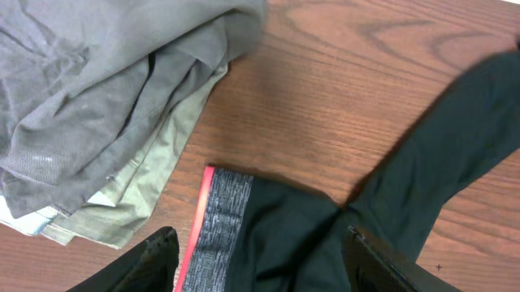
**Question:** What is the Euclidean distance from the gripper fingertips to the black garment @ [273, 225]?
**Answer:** Estimated at 16.2 centimetres.

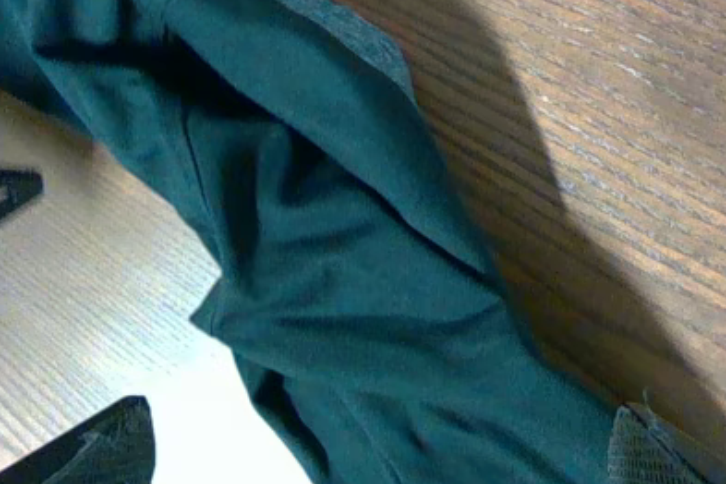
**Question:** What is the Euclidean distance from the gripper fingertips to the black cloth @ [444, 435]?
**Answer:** Estimated at 15.4 centimetres.

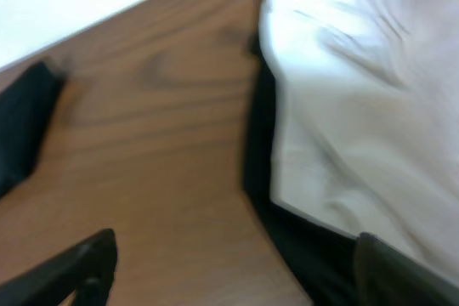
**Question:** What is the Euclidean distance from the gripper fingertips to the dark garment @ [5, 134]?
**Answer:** Estimated at 28.5 centimetres.

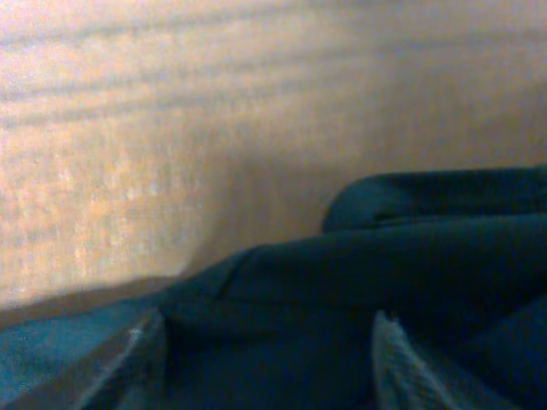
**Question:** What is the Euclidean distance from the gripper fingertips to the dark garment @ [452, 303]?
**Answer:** Estimated at 4.7 centimetres.

